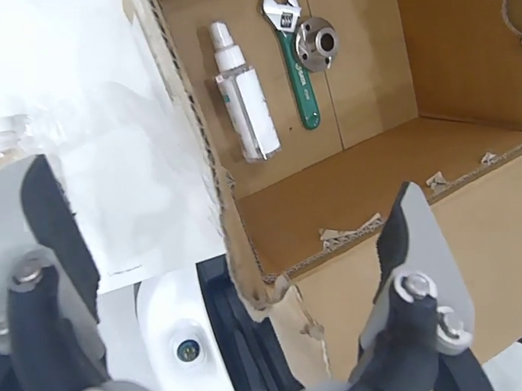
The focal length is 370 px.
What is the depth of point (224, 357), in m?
0.78
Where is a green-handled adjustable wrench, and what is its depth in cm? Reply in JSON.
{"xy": [282, 15], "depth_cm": 38.6}
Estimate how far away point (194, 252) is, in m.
0.42
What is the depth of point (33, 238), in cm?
9.4
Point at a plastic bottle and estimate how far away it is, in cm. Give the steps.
Pixel: (238, 82)
Endpoints: (217, 21), (264, 159)
Apparent size = √((264 − 217)² + (159 − 21)²) = 146 px
Real size ≈ 14.3 cm
Depth = focal length × real size ÷ apparent size = 370 × 14.3 ÷ 146 = 36.2 cm
